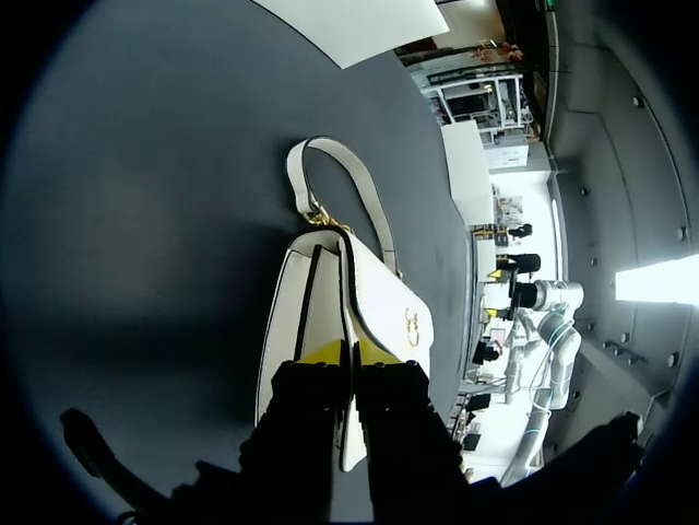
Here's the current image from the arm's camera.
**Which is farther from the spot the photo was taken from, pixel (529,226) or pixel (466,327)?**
Pixel (529,226).

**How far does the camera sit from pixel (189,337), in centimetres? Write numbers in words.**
Ten centimetres.

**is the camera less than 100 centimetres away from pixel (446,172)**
Yes.

